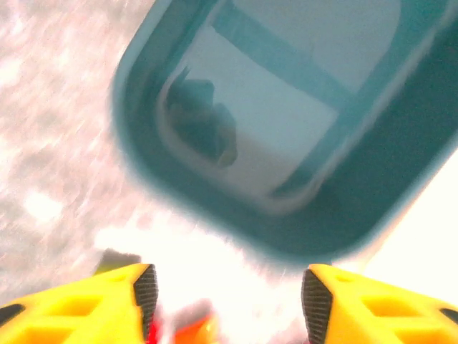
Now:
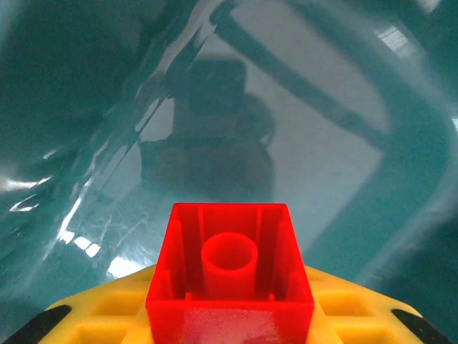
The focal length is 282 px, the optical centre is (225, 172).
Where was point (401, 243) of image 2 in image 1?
[425, 47]
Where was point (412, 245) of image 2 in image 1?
[432, 47]
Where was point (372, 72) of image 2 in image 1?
out of view
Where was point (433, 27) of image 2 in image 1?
out of view
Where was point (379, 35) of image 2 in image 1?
out of view
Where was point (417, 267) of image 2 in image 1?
[437, 57]
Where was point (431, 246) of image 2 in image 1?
[445, 42]
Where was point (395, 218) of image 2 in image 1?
[420, 29]
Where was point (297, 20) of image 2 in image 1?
out of view
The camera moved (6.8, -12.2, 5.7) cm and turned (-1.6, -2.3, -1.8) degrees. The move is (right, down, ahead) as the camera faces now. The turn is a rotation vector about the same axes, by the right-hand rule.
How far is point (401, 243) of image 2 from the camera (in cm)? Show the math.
Same point in image 1: (425, 47)
Lens distortion: small
Corrected for the turn = (425, 47) rotated by (1.6, 2.3, 1.8) degrees = (449, 40)
Shift in y = 40 - 243 = -203 px
Pixels from centre = 40 - 172 = -132 px
Depth = (focal length · move down - pixels from centre · move ahead) / shift = (282 · (-12.2) - (-132) · 5.7) / (-203) = (-3440.4 - (-752.4)) / (-203) = -2688 / (-203) = 13.2 cm
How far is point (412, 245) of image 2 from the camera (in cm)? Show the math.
Same point in image 1: (432, 47)
Lens distortion: small
Corrected for the turn = (432, 47) rotated by (1.6, 2.3, 1.8) degrees = (457, 40)
Shift in y = 40 - 245 = -205 px
Pixels from centre = 40 - 172 = -132 px
Depth = (focal length · move down - pixels from centre · move ahead) / shift = (282 · (-12.2) - (-132) · 5.7) / (-205) = (-3440.4 - (-752.4)) / (-205) = -2688 / (-205) = 13.1 cm
